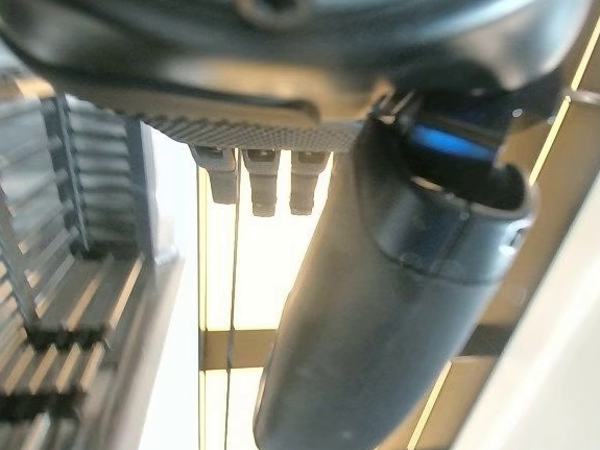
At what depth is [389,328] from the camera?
0.06 m

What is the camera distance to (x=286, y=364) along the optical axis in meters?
0.07

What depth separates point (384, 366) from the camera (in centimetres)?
6.0

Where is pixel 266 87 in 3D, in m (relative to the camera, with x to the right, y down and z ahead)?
(-0.005, -0.022, 0.051)

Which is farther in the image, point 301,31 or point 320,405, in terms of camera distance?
point 320,405

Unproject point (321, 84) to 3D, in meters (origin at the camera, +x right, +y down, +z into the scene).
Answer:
(0.003, -0.022, 0.050)

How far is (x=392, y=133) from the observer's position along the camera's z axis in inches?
2.13

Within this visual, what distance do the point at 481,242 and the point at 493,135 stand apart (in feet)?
0.06

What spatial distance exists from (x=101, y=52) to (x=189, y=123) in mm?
20

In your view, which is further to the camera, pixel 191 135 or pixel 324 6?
pixel 191 135

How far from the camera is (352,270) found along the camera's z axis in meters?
0.06

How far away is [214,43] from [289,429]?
80 millimetres

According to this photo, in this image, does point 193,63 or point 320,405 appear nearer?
point 193,63

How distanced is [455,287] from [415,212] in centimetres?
1.4

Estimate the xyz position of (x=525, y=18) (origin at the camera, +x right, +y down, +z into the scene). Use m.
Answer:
(0.029, -0.027, 0.042)

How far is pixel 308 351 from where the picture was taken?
6.4cm

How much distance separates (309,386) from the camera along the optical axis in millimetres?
67

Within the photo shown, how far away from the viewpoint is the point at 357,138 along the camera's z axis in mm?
59

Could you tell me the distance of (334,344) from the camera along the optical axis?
61mm

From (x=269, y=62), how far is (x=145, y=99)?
2.2 centimetres
